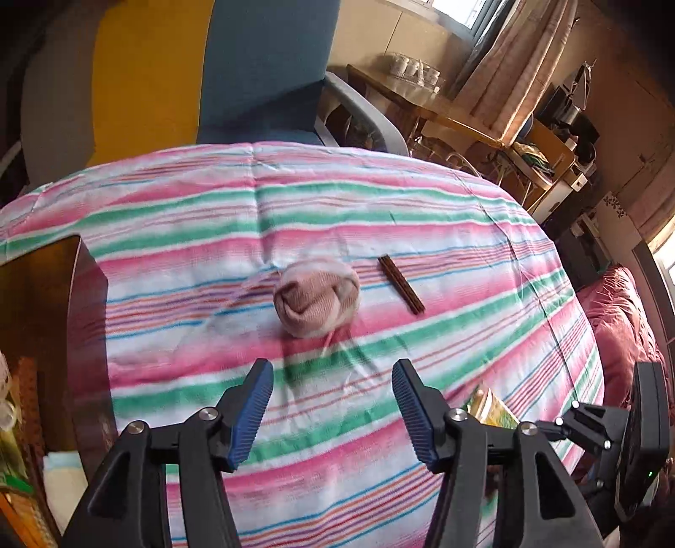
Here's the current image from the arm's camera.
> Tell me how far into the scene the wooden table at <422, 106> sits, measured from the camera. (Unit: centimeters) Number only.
56.8
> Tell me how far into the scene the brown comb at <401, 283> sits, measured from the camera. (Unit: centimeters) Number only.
22.6
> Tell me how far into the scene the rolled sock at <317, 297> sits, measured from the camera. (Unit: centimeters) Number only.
15.8
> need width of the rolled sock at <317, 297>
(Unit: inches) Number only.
2.3
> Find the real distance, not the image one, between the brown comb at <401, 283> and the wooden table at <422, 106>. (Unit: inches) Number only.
26.1
